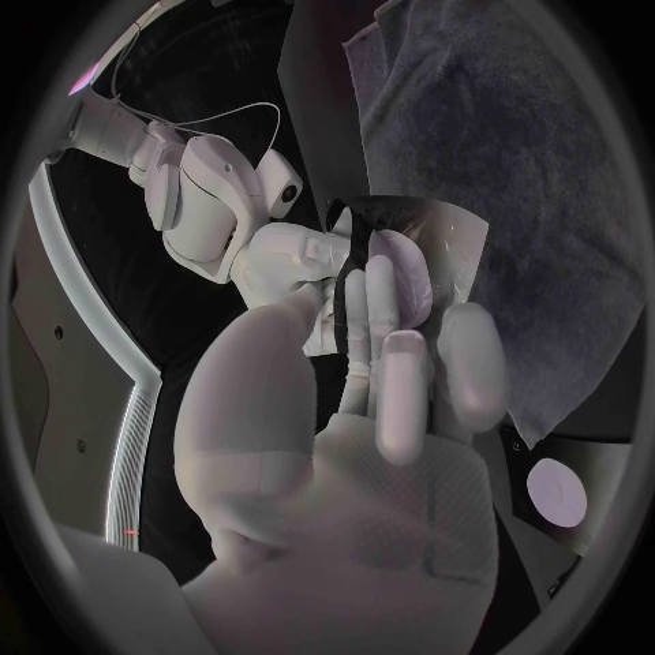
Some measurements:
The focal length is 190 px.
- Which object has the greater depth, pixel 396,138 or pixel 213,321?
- pixel 213,321
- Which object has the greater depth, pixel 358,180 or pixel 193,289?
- pixel 193,289
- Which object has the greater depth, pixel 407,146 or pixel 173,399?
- pixel 173,399
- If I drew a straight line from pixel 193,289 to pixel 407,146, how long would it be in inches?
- 52 in
